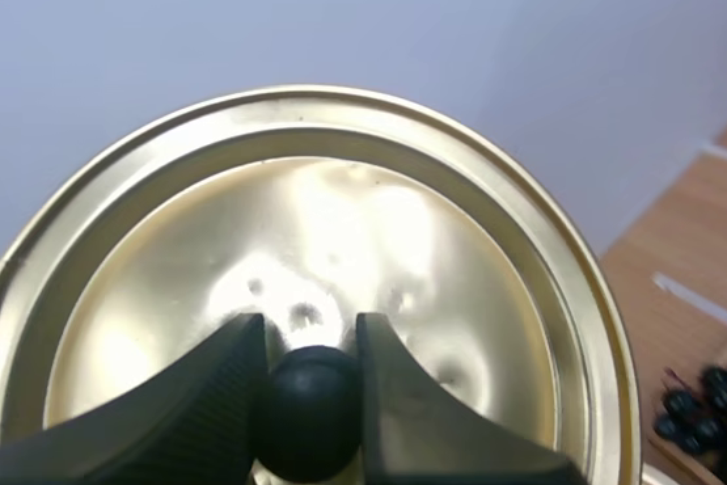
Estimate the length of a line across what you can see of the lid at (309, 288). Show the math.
Actual size ≈ 16.1 cm
Edges: (3, 260), (618, 317)
Size in the image = √((618 − 3)² + (317 − 260)²) = 618 px
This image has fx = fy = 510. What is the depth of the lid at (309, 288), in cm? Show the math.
Distance from the camera = focal length × actual size ÷ size in the image = 510 × 16.1 ÷ 618 = 13.3 cm
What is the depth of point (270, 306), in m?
0.139
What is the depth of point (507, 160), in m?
0.140
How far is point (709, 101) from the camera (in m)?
0.508
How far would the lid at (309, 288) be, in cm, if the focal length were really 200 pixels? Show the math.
Distance from the camera = focal length × actual size ÷ size in the image = 200 × 16.1 ÷ 618 = 5.2 cm
